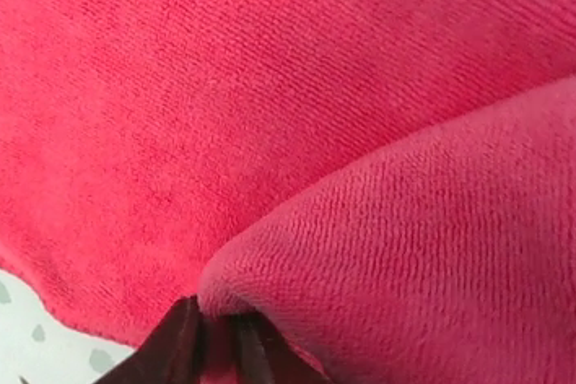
fingers to the sharply focused pink-red towel at (254, 72) forward along the gripper's pointing direction - 3.1 cm
lateral gap from the gripper to the sharply focused pink-red towel at (254, 72) - right: 0.8 cm
